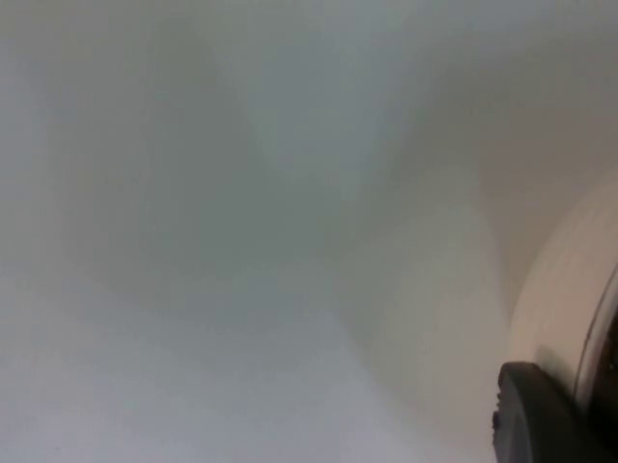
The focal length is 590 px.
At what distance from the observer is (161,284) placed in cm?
17.2

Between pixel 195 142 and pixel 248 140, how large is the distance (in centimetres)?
1.5

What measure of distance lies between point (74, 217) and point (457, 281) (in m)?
0.112

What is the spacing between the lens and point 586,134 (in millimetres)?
174

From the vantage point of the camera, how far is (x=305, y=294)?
0.175 metres

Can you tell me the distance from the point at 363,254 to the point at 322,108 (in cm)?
4.4

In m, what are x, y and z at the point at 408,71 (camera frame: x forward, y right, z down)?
(0.168, 0.027, -0.048)

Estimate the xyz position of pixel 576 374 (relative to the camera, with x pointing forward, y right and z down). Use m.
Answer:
(0.107, 0.047, 0.024)

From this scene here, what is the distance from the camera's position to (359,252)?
17.5 centimetres

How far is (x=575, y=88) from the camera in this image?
0.172m

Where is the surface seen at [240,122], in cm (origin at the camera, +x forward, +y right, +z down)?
(16.7, -2.0, -3.4)

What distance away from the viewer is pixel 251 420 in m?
0.180

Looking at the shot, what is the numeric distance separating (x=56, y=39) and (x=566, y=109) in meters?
0.144

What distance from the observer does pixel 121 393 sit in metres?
0.176

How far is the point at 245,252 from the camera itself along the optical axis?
0.566ft

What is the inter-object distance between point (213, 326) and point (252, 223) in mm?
33

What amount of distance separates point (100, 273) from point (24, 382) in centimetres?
3.9

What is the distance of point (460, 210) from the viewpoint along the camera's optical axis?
0.573ft
